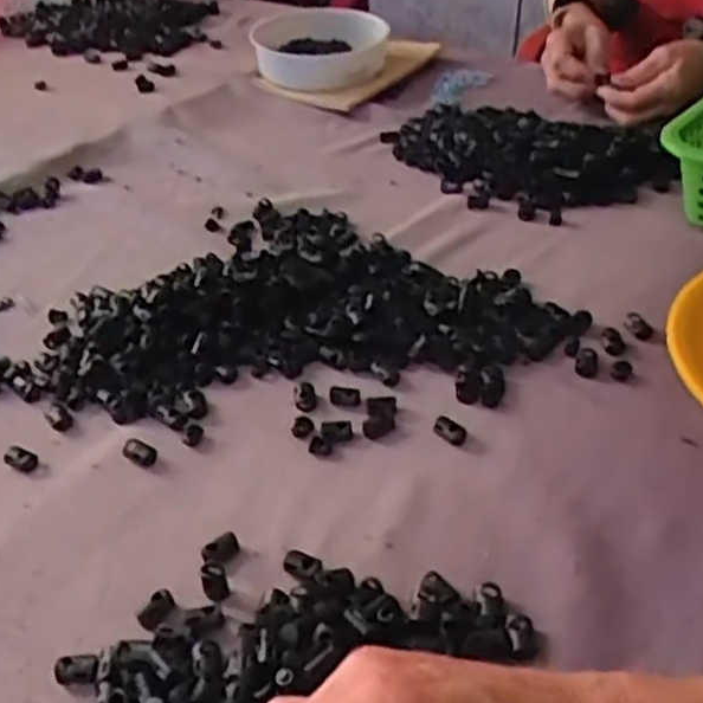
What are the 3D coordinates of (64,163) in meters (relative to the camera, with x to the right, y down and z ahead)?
(-0.290, -0.189, 0.863)

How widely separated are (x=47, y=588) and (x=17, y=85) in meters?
0.769

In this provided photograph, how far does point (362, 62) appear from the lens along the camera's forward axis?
988 millimetres

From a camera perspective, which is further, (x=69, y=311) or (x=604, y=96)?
(x=604, y=96)

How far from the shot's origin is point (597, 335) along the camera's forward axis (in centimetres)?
59.5

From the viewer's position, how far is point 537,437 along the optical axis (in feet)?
1.724

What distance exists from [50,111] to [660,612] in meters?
0.827

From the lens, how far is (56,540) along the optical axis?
19.17 inches

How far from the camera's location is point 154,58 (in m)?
1.086

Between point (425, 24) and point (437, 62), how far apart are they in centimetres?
117.6

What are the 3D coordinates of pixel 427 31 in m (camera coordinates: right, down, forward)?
(0.191, -0.802, 2.141)

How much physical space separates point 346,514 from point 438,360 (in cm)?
14.4

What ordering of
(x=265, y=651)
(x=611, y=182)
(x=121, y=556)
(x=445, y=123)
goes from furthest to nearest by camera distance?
1. (x=445, y=123)
2. (x=611, y=182)
3. (x=121, y=556)
4. (x=265, y=651)

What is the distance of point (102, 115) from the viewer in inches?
37.17

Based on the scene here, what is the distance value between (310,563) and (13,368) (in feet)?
0.954

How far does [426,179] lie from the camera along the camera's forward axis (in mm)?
799

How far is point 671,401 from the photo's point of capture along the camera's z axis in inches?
21.51

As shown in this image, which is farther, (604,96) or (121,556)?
(604,96)

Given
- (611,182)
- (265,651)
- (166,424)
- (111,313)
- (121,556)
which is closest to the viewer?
(265,651)

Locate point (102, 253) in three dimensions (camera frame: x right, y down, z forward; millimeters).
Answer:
(-215, -84, 739)

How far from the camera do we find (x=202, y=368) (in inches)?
23.14

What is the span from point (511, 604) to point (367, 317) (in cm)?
24.8

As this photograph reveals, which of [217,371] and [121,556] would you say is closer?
[121,556]
